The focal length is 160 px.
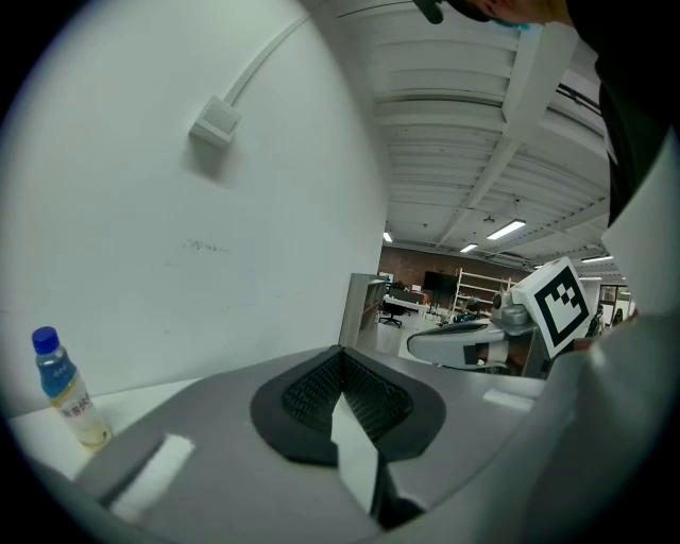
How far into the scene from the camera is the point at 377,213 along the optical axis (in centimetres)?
173.5

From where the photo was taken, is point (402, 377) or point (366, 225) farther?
point (366, 225)

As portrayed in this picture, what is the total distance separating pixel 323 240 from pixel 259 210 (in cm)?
38.9

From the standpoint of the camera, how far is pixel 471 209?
8.612ft

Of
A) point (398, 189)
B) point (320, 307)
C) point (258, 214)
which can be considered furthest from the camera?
point (398, 189)

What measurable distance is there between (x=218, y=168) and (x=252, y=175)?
10.0 centimetres

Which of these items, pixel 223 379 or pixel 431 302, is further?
pixel 431 302

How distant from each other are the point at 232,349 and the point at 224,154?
520mm

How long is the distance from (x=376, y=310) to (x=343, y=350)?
1.806 metres

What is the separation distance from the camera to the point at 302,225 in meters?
0.610

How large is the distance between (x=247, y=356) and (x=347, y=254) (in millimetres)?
845

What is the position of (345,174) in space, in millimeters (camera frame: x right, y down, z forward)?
(29, -565, 867)

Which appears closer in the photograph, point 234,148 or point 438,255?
point 234,148

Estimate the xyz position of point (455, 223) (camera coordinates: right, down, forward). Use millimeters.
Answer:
(3080, -1256, 3703)

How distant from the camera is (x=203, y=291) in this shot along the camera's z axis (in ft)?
1.010

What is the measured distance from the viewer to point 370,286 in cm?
132.8

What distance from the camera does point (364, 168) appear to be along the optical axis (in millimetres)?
1153

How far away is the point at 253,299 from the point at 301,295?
0.249 m

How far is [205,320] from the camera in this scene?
31.6 centimetres

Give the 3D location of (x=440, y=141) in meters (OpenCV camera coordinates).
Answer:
(1.200, -1.551, 1.441)

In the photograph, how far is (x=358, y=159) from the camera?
100.9 cm

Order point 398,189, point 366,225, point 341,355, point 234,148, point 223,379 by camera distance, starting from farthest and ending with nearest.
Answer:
point 398,189
point 366,225
point 234,148
point 341,355
point 223,379

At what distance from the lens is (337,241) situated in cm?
91.5
